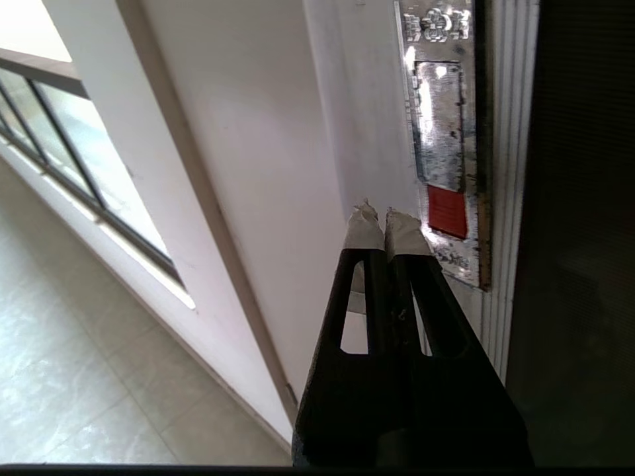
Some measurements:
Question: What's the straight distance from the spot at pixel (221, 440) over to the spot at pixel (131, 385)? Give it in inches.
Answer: 22.4

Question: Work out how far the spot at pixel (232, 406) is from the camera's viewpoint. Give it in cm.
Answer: 172.5

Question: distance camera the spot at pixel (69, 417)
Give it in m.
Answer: 1.906

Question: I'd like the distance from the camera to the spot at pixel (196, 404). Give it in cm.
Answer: 178.0

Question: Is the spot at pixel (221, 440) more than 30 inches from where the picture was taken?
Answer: Yes.

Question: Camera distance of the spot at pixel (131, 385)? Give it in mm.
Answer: 1949

